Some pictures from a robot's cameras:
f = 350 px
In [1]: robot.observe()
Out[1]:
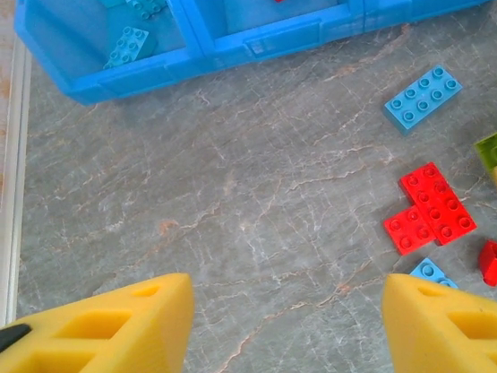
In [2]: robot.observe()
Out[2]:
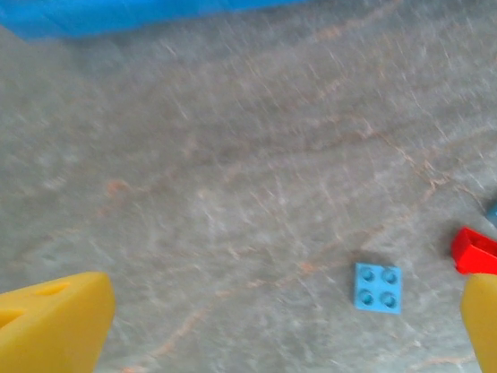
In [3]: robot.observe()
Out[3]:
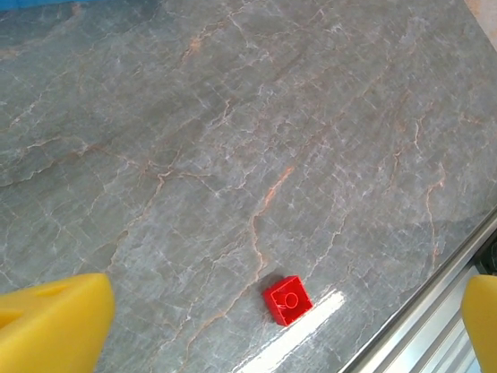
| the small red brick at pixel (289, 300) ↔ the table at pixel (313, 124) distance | 195mm. |
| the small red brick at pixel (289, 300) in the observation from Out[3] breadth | 37mm. |
